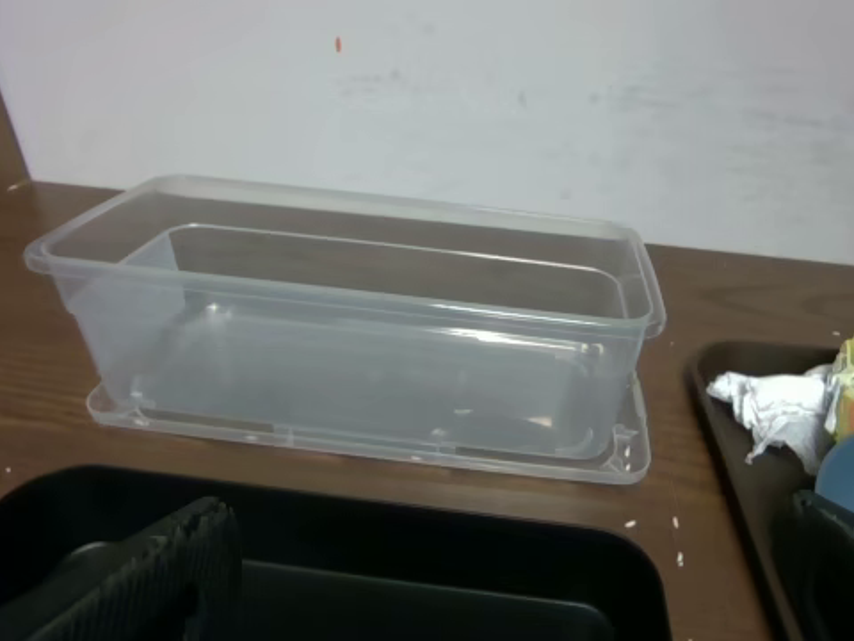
To aim at the black tray seen at x=365, y=570, where should the TCP go, across and up or down?
Answer: Left: 61 millimetres and down: 143 millimetres
Along the tool's pointing axis, how far past the tip is the black tray seen at x=365, y=570?
Answer: 113 millimetres
